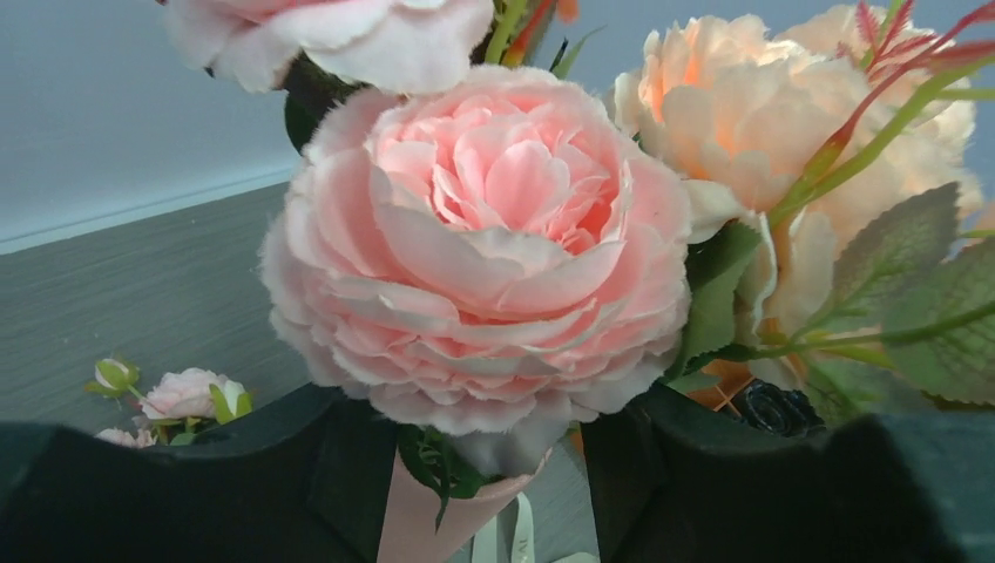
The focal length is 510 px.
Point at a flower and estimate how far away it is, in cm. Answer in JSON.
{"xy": [474, 249], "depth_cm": 6.8}
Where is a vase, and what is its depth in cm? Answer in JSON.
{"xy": [412, 507], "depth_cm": 20.7}
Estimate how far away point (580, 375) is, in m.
0.079
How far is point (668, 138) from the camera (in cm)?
11.2
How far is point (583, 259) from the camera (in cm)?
7.2
